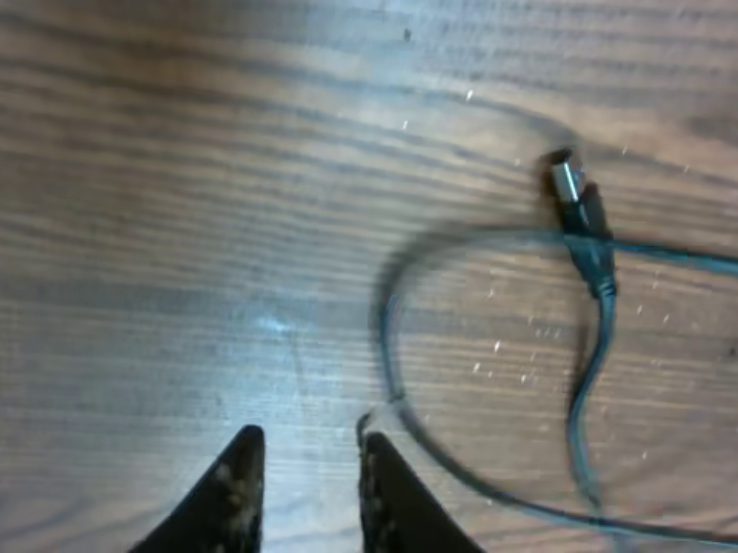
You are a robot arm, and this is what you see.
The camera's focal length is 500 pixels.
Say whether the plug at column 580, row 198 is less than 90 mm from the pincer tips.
no
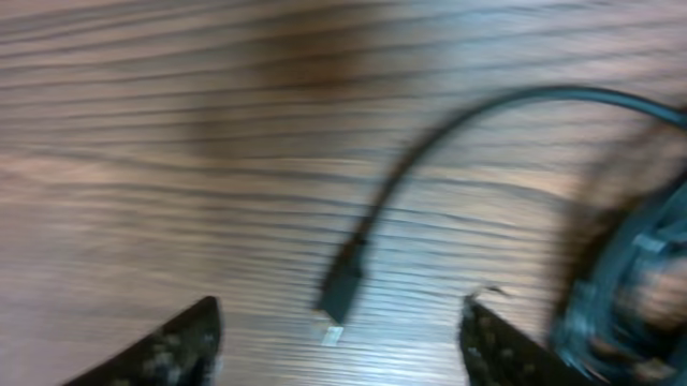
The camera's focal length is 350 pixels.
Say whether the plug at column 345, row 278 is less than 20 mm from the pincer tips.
no
